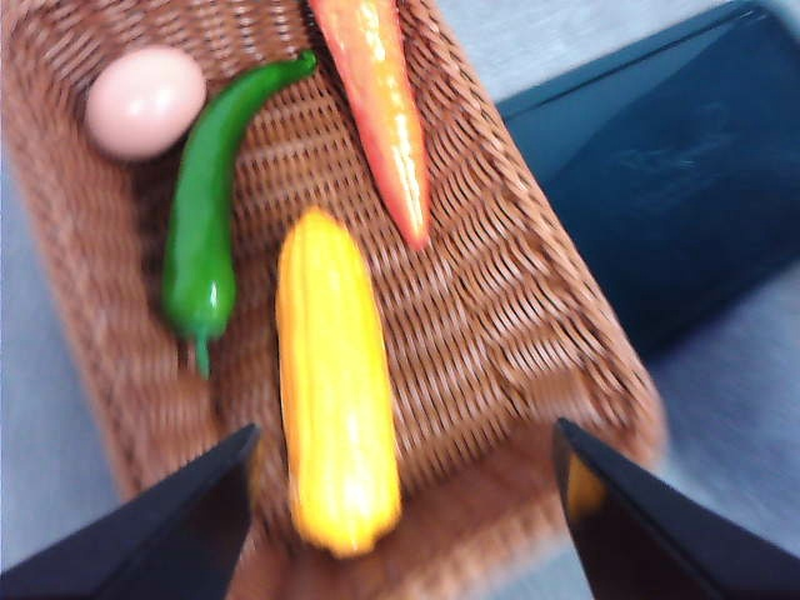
In comparison with the basket located at [500, 313], is the yellow corn positioned left or right in the photo? Format: JSON
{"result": "left"}

Say right or left: where are the gripper jaws relative to the carrot in the photo? Format: JSON
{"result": "right"}

Please indicate whether the gripper jaws are to the right or left of the green pepper in the image. Format: JSON
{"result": "right"}

To place the green pepper at the yellow corn, would a person move it down or up in the picture? Format: JSON
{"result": "down"}

To drag the carrot across to the green pepper, does it go up or down in the image? Format: JSON
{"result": "down"}

For the carrot to reach the basket located at [500, 313], which vertical direction in the image does it need to move? Format: JSON
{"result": "down"}

